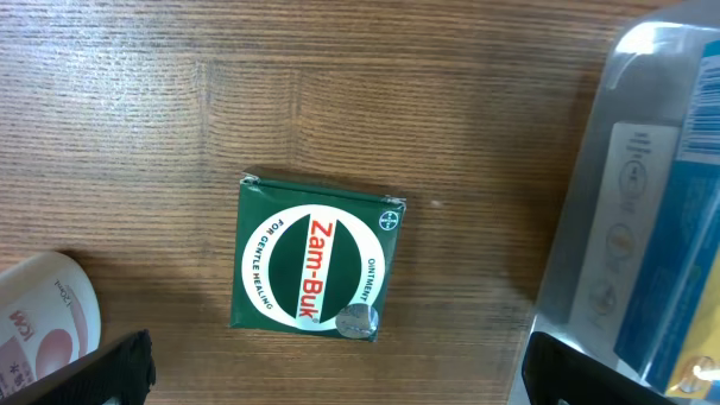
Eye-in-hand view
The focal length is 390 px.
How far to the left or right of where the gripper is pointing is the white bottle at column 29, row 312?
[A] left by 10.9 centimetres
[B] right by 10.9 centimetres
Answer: A
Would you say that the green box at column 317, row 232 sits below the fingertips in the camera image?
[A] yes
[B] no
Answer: B
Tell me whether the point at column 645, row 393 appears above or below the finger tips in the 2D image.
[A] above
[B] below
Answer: B
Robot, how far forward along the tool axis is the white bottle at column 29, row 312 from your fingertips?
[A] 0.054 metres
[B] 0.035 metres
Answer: B
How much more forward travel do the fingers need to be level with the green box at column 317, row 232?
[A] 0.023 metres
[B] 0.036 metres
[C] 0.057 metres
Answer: C
